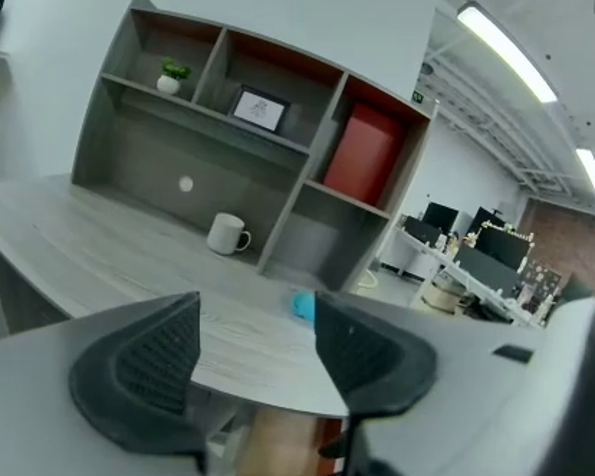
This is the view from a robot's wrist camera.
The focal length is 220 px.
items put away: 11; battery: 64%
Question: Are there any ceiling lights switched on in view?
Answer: Yes, there are.

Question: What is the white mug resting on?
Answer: The light wooden desk.

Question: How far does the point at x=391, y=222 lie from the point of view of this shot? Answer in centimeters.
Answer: 56.5 centimeters.

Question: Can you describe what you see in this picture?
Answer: Your two dark gripper fingers are in front of a light wooden desk with a grey shelving unit holding a plant, a picture frame and a red item, with an office area in the background.

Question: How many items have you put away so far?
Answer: 11 items.

